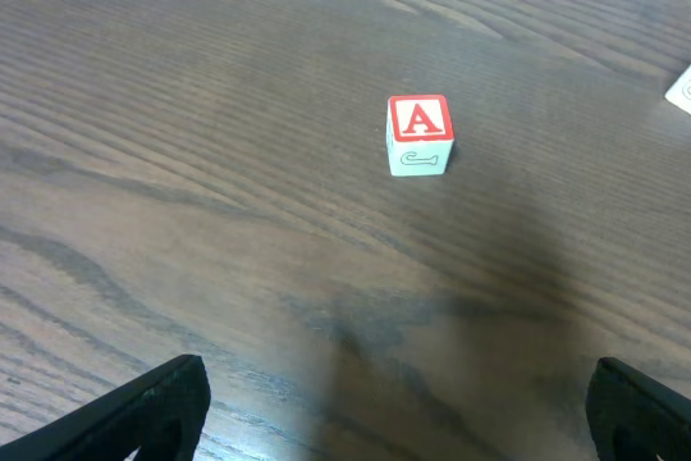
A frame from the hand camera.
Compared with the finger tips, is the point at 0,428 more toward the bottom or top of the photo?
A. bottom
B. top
A. bottom

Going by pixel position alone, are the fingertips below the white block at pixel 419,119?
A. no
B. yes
B. yes

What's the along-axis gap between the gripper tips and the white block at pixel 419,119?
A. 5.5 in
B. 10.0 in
A. 5.5 in

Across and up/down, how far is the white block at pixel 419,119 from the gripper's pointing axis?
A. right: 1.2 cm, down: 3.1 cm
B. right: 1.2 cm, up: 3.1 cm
B. right: 1.2 cm, up: 3.1 cm

